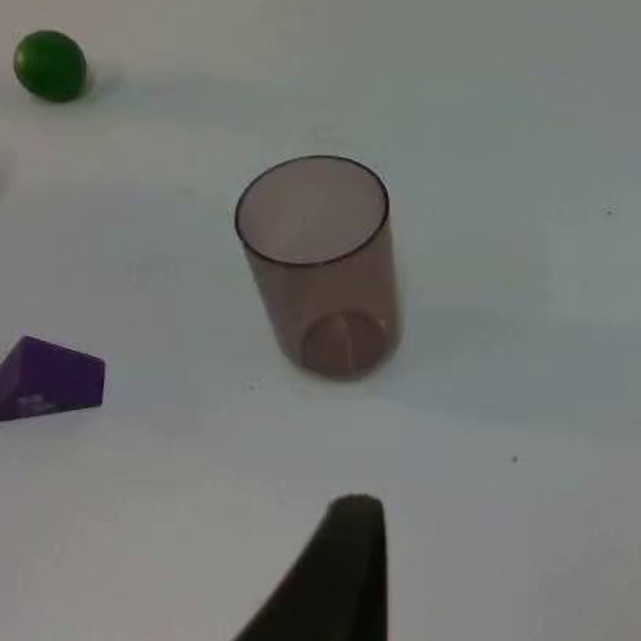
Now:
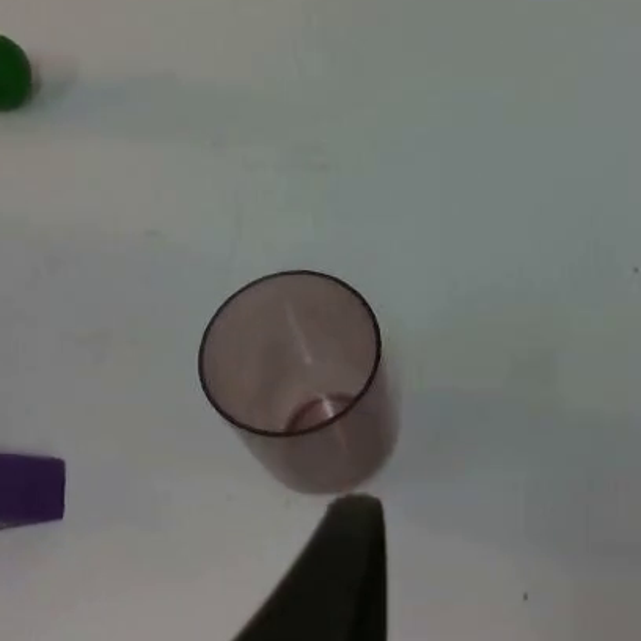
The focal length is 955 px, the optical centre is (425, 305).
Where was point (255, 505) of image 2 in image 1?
[276, 392]
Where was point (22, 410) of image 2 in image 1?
[68, 324]
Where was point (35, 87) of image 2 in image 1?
[88, 83]
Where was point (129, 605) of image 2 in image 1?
[160, 472]
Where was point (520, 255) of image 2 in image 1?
[513, 200]
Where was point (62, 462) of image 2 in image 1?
[102, 362]
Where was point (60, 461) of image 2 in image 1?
[101, 361]
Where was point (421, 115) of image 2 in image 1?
[426, 99]
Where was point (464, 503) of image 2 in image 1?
[464, 387]
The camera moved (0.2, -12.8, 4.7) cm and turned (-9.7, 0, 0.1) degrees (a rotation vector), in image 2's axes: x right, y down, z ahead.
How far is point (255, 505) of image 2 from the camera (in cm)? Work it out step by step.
Match in image 1: (276, 392)
Lens distortion: small
With the camera's turn undone = (276, 392) rotated by (9.7, 0, -0.1) degrees = (276, 230)
Disparity in y = 230 - 505 = -275 px
Pixels from centre = 230 - 305 = -75 px
Depth = (focal length × move down - pixels from centre × move ahead) / disparity = (955 × (-12.8) - (-75) × 4.7) / (-275) = (-12224 - (-352.5)) / (-275) = -11871.5 / (-275) = 43.2 cm
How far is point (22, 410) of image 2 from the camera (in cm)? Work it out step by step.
Match in image 1: (68, 324)
Lens distortion: small
With the camera's turn undone = (68, 324) rotated by (9.7, 0, -0.1) degrees = (64, 162)
Disparity in y = 162 - 410 = -248 px
Pixels from centre = 162 - 305 = -143 px
Depth = (focal length × move down - pixels from centre × move ahead) / disparity = (955 × (-12.8) - (-143) × 4.7) / (-248) = (-12224 - (-672.1)) / (-248) = -11551.9 / (-248) = 46.6 cm
